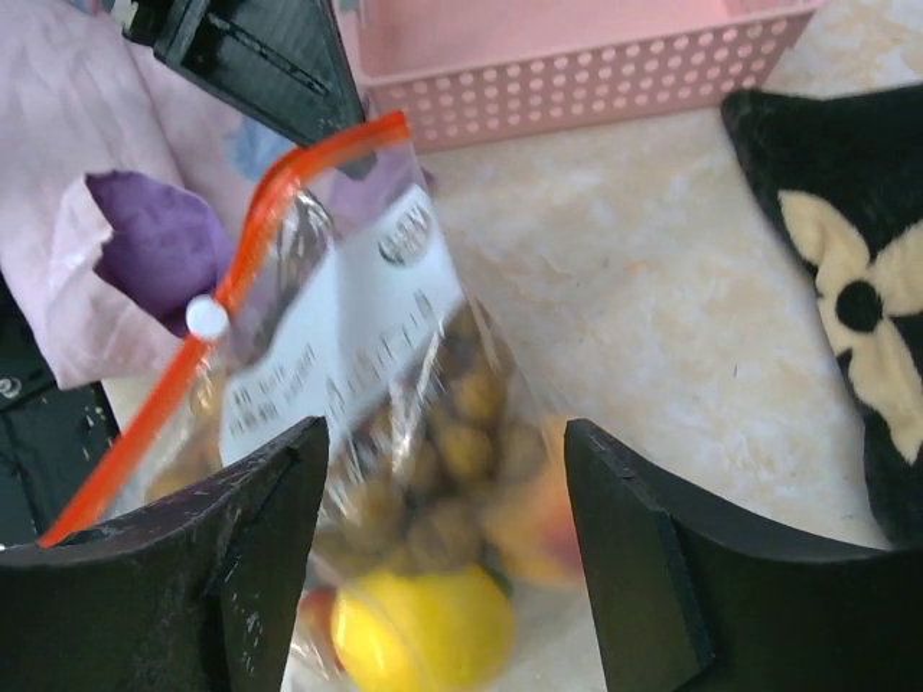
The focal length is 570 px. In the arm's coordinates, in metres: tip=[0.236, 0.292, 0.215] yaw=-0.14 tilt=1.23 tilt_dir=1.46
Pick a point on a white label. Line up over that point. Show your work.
White label: at (372, 303)
Spot straight below the gripper: (467, 470)
Error right in the image ≈ -0.032 m
Error up in the image ≈ 0.057 m
Image right, in the arm's axes = (cos(yaw), sin(yaw)) = (cos(-0.14), sin(-0.14)) = (0.990, -0.140)
Image up, in the arm's axes = (-sin(yaw), cos(yaw)) = (0.140, 0.990)
Move = error right * image right + error up * image up = -0.032 * (0.990, -0.140) + 0.057 * (0.140, 0.990) = (-0.024, 0.061) m
Goal = tip + move = (0.236, 0.292) + (-0.024, 0.061) = (0.212, 0.353) m
Distance to move = sqrt((-0.024)^2 + 0.061^2) = 0.066 m
Lined up to begin with (within 0.02 m)? 0.066 >= 0.02, so no
